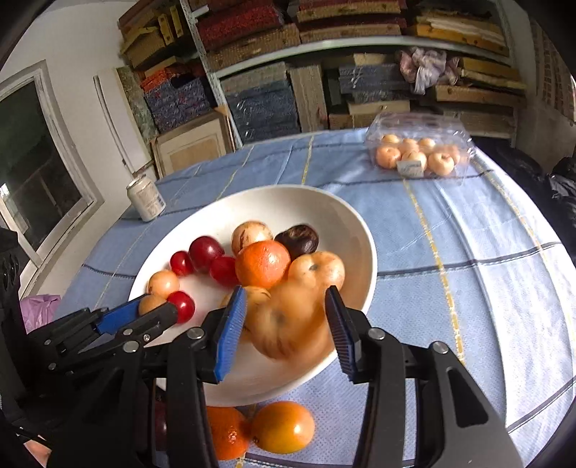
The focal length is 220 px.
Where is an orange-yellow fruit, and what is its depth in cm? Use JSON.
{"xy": [273, 423], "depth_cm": 9.2}
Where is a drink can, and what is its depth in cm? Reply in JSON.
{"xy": [144, 195], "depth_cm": 37.7}
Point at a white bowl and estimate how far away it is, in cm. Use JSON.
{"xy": [255, 379], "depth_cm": 12.9}
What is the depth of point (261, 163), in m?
0.449
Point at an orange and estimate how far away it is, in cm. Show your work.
Position in the image: (262, 264)
Edges: (236, 259), (288, 267)
Span in the image = √((288 - 236)² + (267 - 259)²) = 53 px
Actual span ≈ 4.3 cm
Distance from the camera = focal length × actual span / span in the image = 220 × 4.3 / 53 = 17.8 cm
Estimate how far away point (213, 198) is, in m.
0.391
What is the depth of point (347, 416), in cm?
10.9
